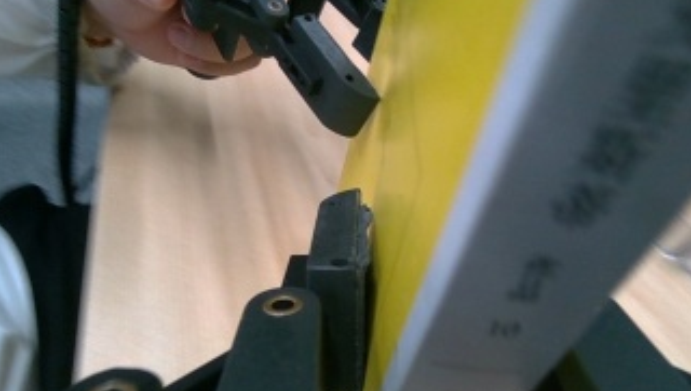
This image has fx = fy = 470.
How far does the camera sit from point <55, 368>, in centimetres?

about 26.4 centimeters

Could you work out the distance between point <324, 93> and point <603, 340>, in centimetres?

about 12.4 centimeters

what is distance between point <683, 143> and point <55, 368>
(in centimetres)

about 31.1 centimeters

whats closer to the camera point <683, 143> or point <324, 93>

point <683, 143>

For the log: distance between point <171, 59> and point <571, 18>, in centimetres?

about 24.9 centimeters

Tell me how far into the scene point <603, 340> sits, measured from the camera. (in centimetres)

about 6.3 centimeters

How far from the camera would you say point <171, 59> is, in centimetres?

about 25.0 centimeters

camera to point <571, 18> distance pls
(in centimetres)

about 3.3 centimeters

